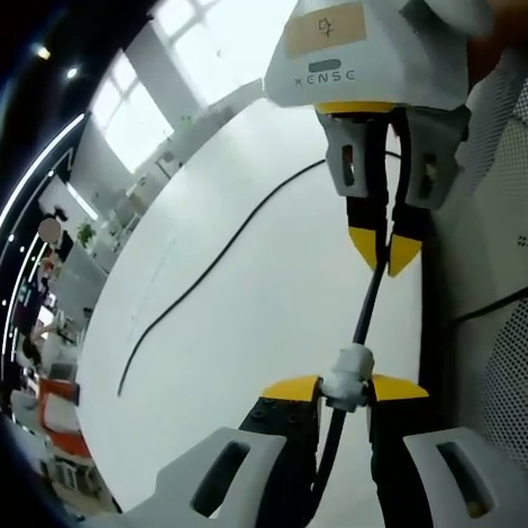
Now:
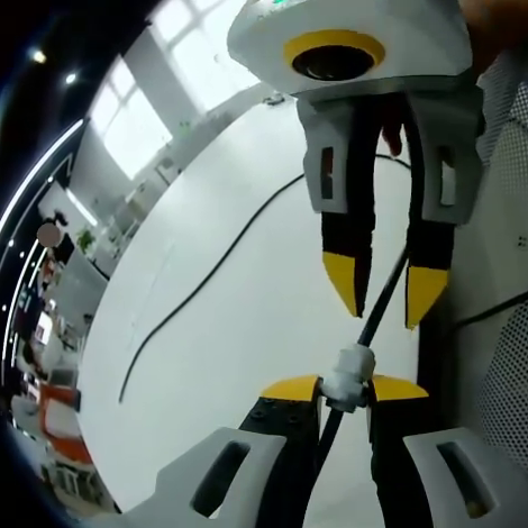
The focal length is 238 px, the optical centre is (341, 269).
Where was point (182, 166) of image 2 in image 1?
[183, 160]
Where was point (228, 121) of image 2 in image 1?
[229, 116]
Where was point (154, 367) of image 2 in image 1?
[153, 361]
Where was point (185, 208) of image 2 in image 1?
[186, 202]
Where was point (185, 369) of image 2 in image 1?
[185, 362]
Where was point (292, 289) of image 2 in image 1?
[293, 283]
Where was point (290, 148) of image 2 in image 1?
[291, 144]
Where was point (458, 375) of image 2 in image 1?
[458, 372]
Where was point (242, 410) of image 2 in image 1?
[241, 404]
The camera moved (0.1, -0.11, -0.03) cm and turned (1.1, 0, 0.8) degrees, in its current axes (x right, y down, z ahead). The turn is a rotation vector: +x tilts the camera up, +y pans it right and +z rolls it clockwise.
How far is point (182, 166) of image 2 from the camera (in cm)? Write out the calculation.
In image 1: (183, 160)
Lens distortion: too large to triangulate
Depth ≈ 109.5 cm
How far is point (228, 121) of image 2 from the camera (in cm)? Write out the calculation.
In image 1: (229, 116)
Lens distortion: too large to triangulate
Depth ≈ 196.8 cm
